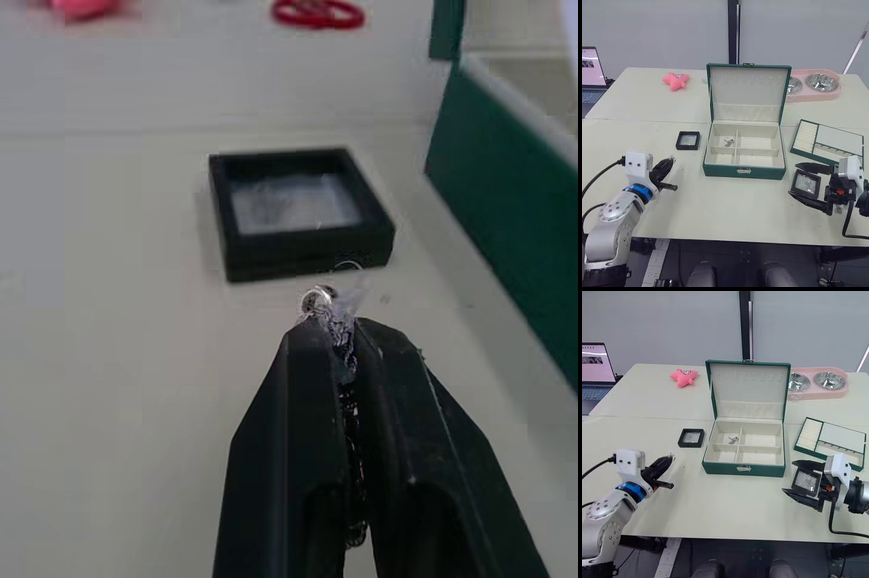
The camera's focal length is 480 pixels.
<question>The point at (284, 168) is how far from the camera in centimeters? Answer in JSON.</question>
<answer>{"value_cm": 23.2}</answer>
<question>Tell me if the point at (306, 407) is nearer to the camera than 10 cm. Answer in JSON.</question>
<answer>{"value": true}</answer>
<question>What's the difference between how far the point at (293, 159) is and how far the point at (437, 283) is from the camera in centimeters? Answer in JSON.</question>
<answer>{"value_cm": 3.6}</answer>
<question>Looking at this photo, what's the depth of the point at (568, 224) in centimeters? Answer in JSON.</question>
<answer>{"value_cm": 15.3}</answer>
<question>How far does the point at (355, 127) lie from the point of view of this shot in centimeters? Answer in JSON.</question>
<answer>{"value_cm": 29.3}</answer>
